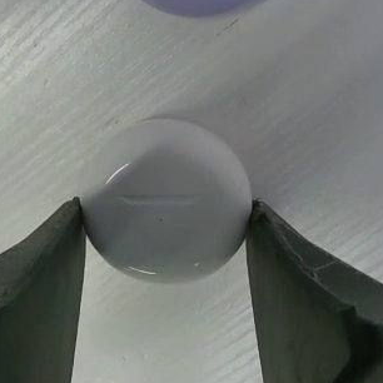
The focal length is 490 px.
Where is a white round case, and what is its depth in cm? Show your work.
Position in the image: (167, 199)
Edges: (80, 200), (252, 200)
Apparent size = 252 - 80 = 172 px
True size ≈ 4.7 cm
Depth = focal length × true size / apparent size = 490 × 4.7 / 172 = 13.4 cm
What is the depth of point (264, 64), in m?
0.138
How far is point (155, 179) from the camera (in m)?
0.128
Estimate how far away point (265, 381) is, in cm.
12.0
